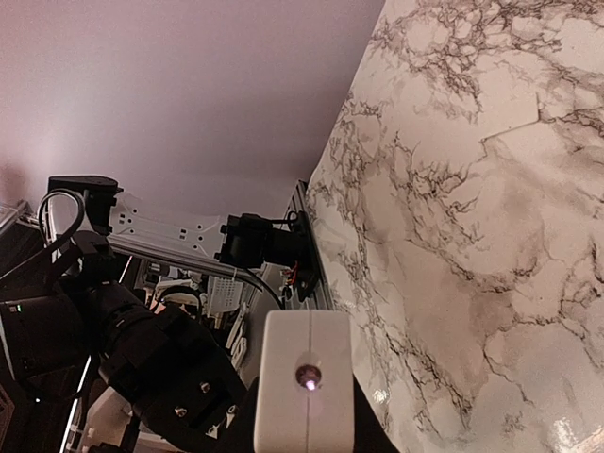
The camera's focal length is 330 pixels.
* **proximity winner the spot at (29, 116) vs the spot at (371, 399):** the spot at (371, 399)
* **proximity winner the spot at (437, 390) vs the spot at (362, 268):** the spot at (437, 390)
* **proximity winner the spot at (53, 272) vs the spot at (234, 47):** the spot at (53, 272)
